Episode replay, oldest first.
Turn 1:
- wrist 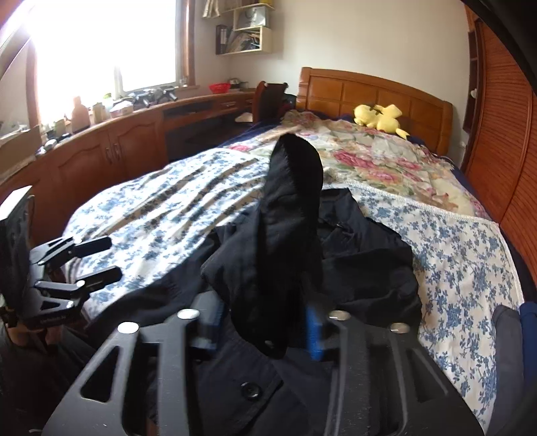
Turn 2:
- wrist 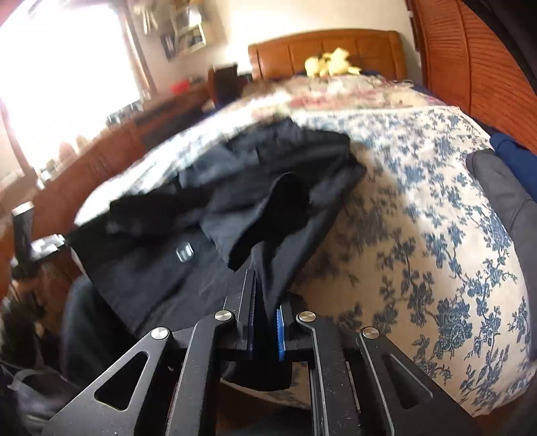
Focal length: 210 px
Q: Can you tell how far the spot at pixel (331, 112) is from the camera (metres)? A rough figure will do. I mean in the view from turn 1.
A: 1.58 m
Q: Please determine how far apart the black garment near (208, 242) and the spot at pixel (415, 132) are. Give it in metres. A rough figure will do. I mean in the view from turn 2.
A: 0.62 m
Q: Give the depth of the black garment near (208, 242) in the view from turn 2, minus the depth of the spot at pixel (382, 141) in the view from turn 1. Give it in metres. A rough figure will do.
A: -0.90 m
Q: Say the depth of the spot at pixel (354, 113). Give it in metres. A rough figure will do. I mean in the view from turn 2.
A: 0.65 m
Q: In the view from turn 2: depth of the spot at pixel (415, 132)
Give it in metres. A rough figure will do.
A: 0.44 m
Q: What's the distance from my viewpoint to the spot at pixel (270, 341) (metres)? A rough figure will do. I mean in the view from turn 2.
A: 0.08 m
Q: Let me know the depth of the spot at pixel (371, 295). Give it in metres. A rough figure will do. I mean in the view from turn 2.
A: 0.18 m
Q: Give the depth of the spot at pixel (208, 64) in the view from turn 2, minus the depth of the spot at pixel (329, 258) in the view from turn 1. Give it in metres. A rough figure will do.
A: 1.39 m
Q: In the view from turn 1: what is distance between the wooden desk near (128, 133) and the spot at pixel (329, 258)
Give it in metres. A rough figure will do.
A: 1.20 m
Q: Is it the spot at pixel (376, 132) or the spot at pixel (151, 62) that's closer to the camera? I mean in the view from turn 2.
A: the spot at pixel (376, 132)
